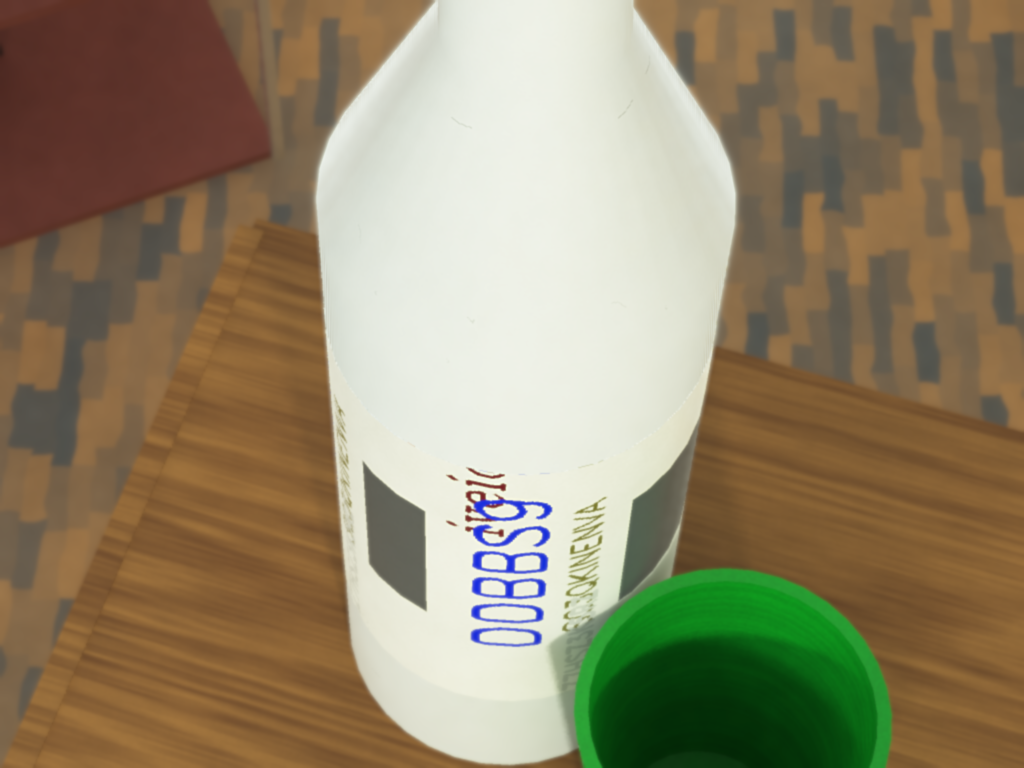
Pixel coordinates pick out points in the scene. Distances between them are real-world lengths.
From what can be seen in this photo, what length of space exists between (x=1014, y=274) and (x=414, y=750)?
1.473 meters

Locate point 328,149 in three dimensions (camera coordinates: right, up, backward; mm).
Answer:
(-33, 42, -455)

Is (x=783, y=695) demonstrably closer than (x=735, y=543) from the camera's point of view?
Yes

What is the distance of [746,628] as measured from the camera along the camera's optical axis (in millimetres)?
550

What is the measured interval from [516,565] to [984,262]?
1555mm

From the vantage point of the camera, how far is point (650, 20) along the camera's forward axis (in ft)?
6.939

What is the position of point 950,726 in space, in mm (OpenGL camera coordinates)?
(105, -82, -605)

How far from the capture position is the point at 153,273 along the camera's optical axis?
1981mm

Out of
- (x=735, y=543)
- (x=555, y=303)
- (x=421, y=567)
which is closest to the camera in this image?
(x=555, y=303)

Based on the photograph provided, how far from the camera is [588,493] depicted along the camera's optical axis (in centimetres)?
47.9

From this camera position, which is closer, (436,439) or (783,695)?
(436,439)

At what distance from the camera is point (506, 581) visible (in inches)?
20.00

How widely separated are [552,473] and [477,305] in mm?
52

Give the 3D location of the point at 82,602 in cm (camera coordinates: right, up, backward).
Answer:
(-10.5, -5.3, -61.5)

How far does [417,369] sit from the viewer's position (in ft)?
1.454

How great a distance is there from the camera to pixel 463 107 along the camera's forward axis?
1.335 ft

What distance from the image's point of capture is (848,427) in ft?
2.115

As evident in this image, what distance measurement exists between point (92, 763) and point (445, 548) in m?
0.140

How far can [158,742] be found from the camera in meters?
0.598

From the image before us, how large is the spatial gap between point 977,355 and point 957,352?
0.62 inches

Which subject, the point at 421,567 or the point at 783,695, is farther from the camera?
the point at 783,695

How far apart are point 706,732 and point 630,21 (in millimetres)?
234

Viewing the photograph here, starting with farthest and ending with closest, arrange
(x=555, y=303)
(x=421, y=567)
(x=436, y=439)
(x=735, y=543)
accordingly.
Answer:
(x=735, y=543) → (x=421, y=567) → (x=436, y=439) → (x=555, y=303)
